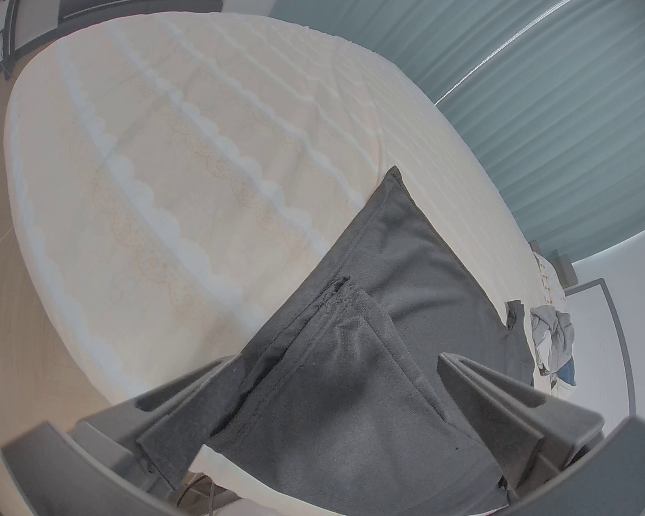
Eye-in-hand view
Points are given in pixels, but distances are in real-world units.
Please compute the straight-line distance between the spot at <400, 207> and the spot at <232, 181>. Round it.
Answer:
7 in.
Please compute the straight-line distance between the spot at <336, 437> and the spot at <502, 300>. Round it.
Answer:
18 in.
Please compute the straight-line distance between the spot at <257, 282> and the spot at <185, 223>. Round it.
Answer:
2 in.
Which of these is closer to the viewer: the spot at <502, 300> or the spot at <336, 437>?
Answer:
The spot at <336, 437>.
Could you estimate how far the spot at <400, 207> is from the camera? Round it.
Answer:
9 in.
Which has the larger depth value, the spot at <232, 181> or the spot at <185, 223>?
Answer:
The spot at <232, 181>.
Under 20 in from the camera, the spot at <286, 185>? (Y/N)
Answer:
Y.
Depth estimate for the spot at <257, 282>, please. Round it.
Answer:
5 in.
